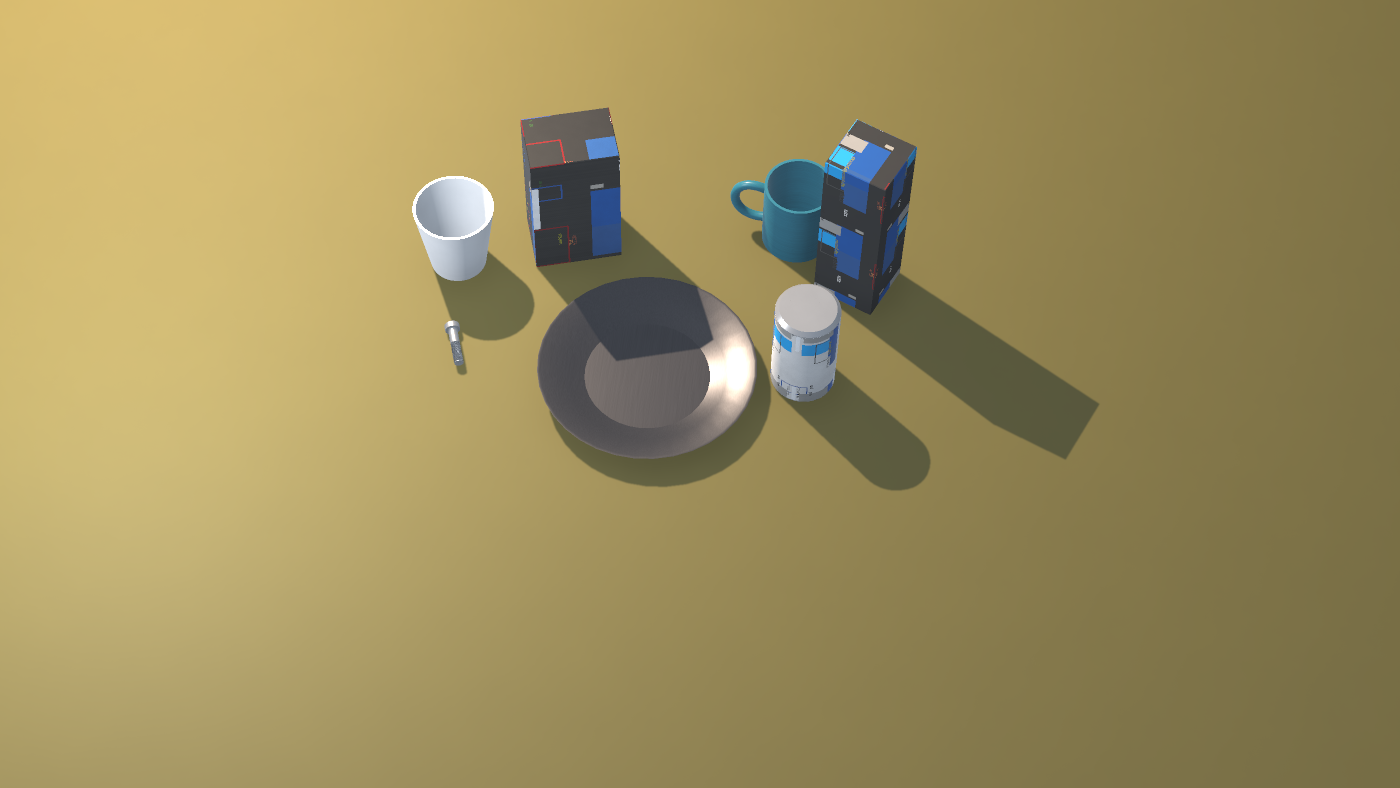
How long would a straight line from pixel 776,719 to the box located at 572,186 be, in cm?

59

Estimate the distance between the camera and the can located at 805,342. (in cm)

245

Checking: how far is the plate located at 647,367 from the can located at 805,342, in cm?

19

